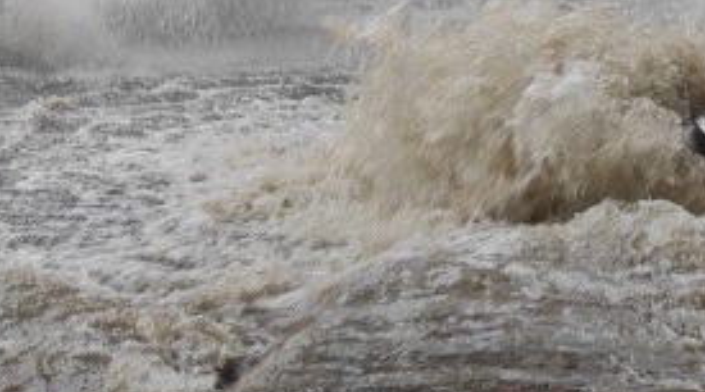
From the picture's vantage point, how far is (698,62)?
559cm

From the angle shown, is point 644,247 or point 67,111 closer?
point 644,247

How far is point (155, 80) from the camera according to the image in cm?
835

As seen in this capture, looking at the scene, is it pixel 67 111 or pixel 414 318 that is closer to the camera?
pixel 414 318

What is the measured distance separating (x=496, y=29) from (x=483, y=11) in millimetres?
195

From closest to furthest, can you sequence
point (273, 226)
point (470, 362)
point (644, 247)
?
1. point (470, 362)
2. point (644, 247)
3. point (273, 226)

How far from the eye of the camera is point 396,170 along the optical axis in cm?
481

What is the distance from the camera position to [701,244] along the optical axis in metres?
3.79

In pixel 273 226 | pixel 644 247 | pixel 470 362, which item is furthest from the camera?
pixel 273 226

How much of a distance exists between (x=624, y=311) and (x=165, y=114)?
4.24 m

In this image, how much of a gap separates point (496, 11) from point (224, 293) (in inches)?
80.6

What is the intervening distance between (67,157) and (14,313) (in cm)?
237

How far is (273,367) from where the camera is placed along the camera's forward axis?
301cm

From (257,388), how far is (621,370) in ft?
2.73

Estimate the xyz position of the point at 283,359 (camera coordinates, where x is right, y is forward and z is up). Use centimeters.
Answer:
(-16, 305, -39)

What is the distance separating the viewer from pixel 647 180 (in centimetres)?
444

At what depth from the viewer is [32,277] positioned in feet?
13.1

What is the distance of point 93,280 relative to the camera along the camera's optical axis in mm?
3991

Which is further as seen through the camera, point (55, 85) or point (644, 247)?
point (55, 85)

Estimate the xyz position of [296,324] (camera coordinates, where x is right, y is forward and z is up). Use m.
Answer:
(-0.16, 3.52, -0.35)

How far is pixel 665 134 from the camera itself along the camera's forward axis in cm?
459

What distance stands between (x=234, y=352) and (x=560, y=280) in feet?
3.13

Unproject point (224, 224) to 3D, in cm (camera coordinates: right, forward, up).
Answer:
(-47, 465, -10)
